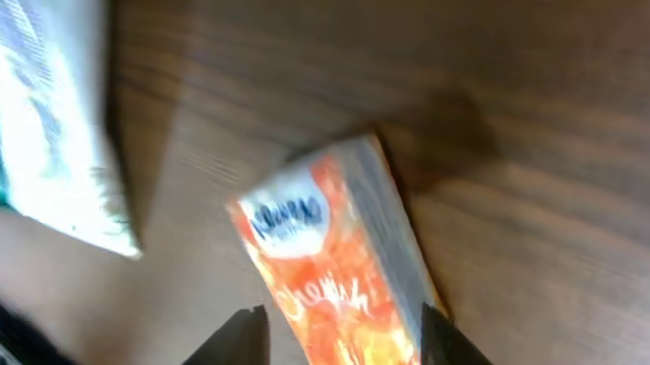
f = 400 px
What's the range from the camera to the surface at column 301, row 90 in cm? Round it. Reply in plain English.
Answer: 13 centimetres from the camera.
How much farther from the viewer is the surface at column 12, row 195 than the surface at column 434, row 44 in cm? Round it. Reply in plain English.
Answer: Something like 12 centimetres.
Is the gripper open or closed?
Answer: The gripper is open, with a gap between its two dark fingers.
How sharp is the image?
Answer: The image is blurry, so the printed lettering is hard to read.
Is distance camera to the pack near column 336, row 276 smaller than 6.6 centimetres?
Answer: No
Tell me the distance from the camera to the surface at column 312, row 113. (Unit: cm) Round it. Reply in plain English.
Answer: The surface at column 312, row 113 sits about 13 centimetres away.
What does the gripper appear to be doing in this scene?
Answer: It seems to be reaching for an orange and white packet on a wooden surface, either to pick it up or having just put it down.
